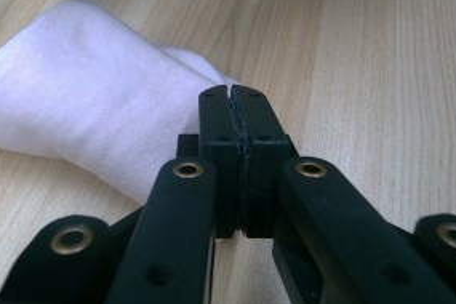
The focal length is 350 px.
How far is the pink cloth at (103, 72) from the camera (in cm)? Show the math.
Physical size ≈ 4.7 cm
Edge pixels: (62, 158), (126, 25)
Size in pixels = √((126 − 62)² + (158 − 25)²) = 148 px
Depth = focal length × physical size ÷ size in pixels = 350 × 4.7 ÷ 148 = 11.1 cm
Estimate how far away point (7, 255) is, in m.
0.108
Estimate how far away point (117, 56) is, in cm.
10.8
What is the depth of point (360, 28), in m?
0.150
